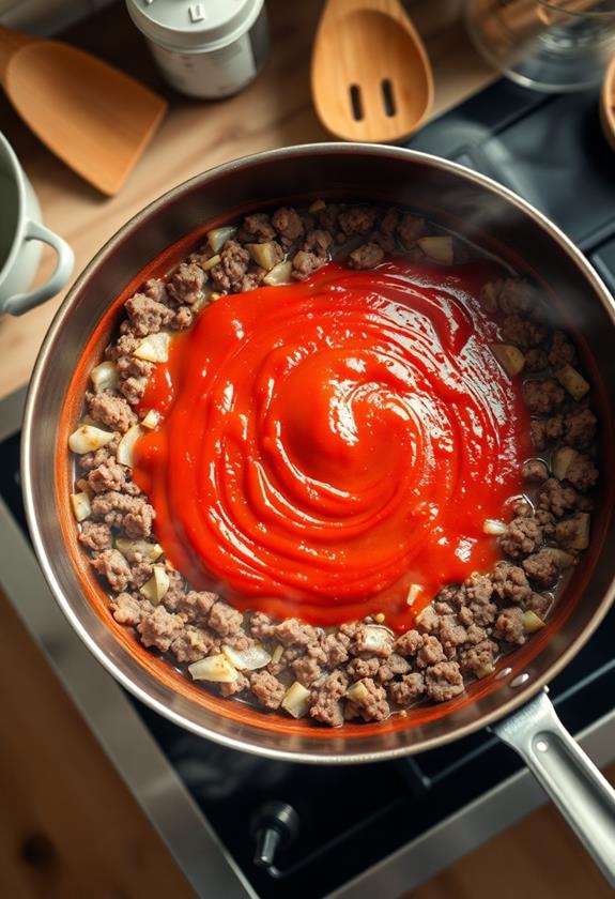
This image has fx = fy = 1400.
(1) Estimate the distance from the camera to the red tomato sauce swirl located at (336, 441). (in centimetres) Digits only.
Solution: 70.8
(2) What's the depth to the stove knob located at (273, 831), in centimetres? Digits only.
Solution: 71.4
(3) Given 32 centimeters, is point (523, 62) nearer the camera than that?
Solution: no
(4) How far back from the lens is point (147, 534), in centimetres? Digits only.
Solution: 71.9
